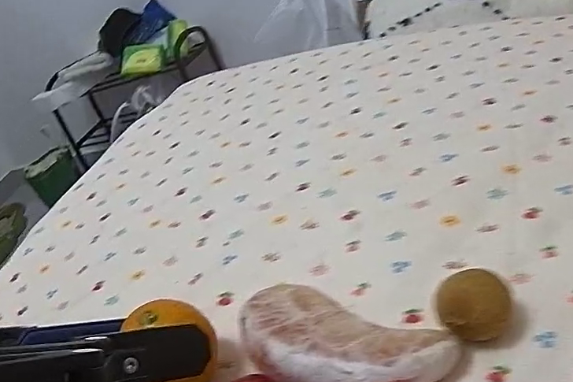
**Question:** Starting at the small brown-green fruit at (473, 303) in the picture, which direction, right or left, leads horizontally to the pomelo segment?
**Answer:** left

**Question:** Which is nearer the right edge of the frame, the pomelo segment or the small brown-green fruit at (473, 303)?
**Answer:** the small brown-green fruit

